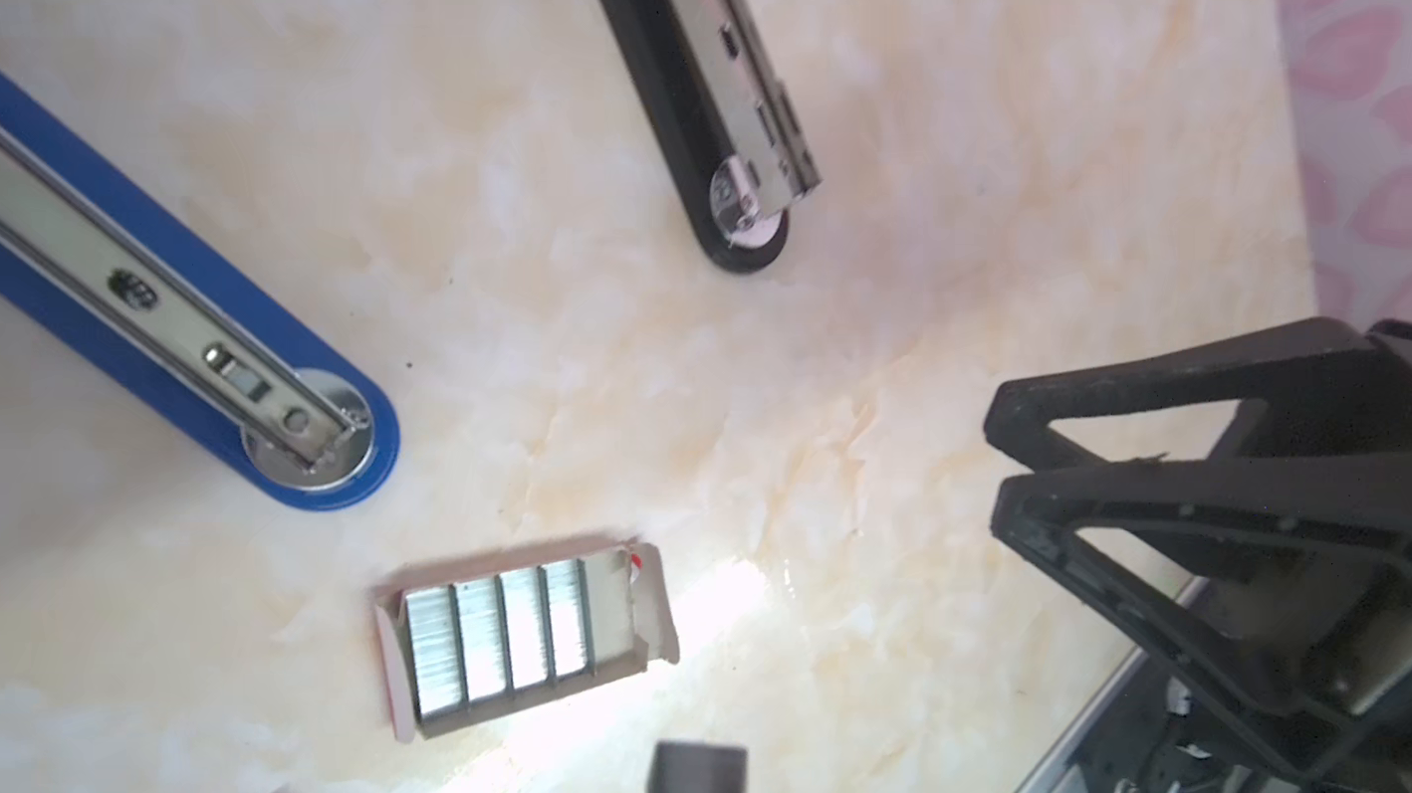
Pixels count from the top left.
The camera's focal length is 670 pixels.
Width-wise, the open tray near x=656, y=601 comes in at 46 millimetres.
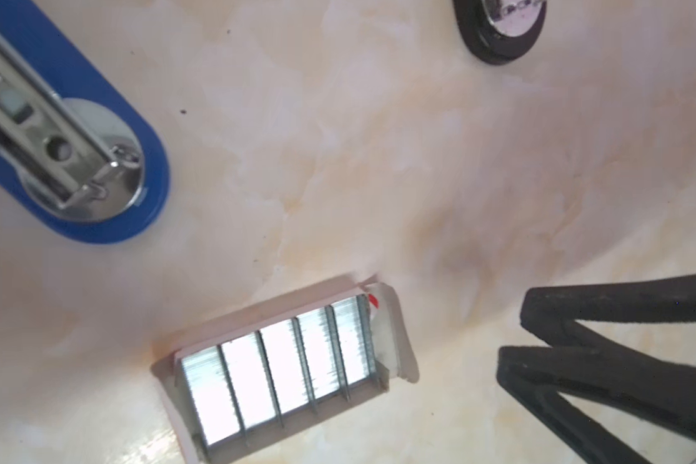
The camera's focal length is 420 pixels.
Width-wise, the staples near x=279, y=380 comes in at 47 millimetres.
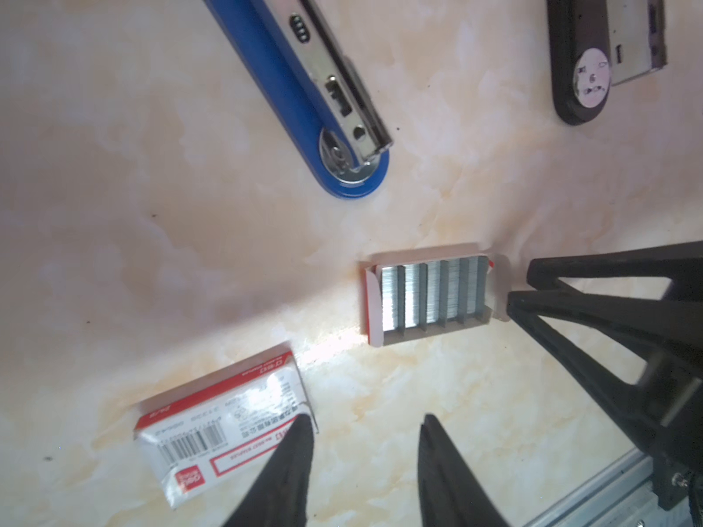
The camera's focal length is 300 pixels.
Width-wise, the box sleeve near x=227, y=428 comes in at 40 millimetres.
